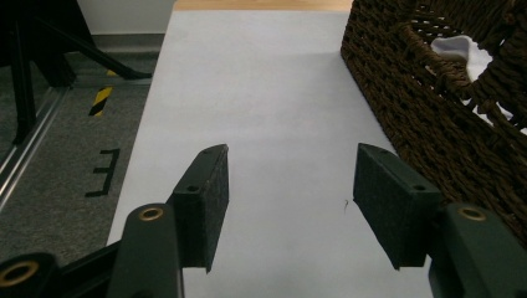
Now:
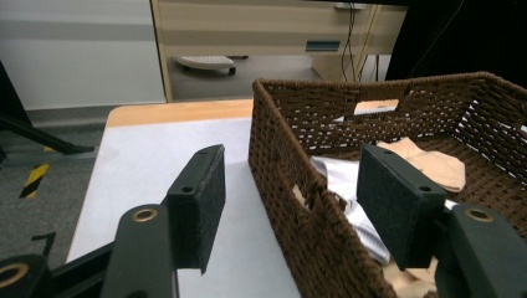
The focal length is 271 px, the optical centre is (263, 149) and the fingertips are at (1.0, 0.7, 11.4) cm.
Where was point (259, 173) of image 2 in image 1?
[360, 57]
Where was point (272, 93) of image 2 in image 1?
out of view
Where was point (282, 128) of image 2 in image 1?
out of view
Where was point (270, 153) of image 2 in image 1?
[394, 14]
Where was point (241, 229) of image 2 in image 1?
[336, 118]
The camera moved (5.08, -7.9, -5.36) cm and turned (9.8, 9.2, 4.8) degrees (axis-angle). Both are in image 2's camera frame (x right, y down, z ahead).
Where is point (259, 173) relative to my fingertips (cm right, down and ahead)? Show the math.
Match in image 1: (360, 57)
Lens distortion: small
Corrected for the turn = (360, 57) rotated by (-9.8, -9.2, -4.8) degrees = (305, 104)
Shift in y = 104 − 173 = -69 px
Pixels from centre = 104 − 149 = -45 px
Depth = (focal length × move down − pixels from centre × move ahead) ÷ shift = (271 × (-7.9) − (-45) × (-5.36)) ÷ (-69) = (-2140.9 − 241.2) ÷ (-69) = -2382.1 ÷ (-69) = 34.5 cm
Right of the camera = (x − centre x) × depth ÷ focal length = (259 − 263) × 34.5 ÷ 271 = -0.5 cm
Down from the camera = (y − centre y) × depth ÷ focal length = (173 − 149) × 34.5 ÷ 271 = 3.1 cm
Offset = (right, down, depth) − fingertips = (-0.5, 3.1, 34.5) − (1.0, 0.7, 11.4) = (-1.5, 2.4, 23.1) cm
Between the fingers? no
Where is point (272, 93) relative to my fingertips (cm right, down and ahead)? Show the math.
Match in image 1: out of view, so can't triangulate
Estimated depth ≈ 32.8 cm
Right of the camera = (x − centre x) × depth ÷ focal length = (272 − 263) × 32.8 ÷ 271 = 1.1 cm
Down from the camera = (y − centre y) × depth ÷ focal length = (93 − 149) × 32.8 ÷ 271 = -6.8 cm
Offset = (right, down, depth) − fingertips = (1.1, -6.8, 32.8) − (1.0, 0.7, 11.4) = (0.1, -7.5, 21.4) cm
Between the fingers? no
